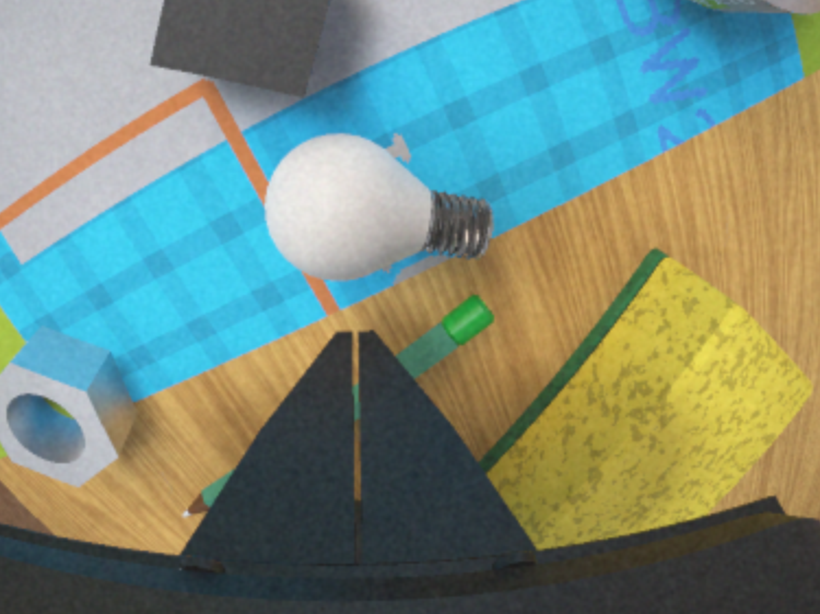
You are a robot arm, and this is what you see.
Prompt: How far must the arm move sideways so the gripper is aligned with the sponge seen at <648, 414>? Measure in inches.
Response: Right: 2.8 in

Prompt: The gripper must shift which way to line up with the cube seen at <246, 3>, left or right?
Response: Left

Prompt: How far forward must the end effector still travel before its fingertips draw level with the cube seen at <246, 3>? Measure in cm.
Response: 0.9 cm

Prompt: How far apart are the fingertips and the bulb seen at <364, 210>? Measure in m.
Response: 0.029 m

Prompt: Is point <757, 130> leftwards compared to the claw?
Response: No

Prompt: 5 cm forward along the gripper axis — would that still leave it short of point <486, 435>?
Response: No

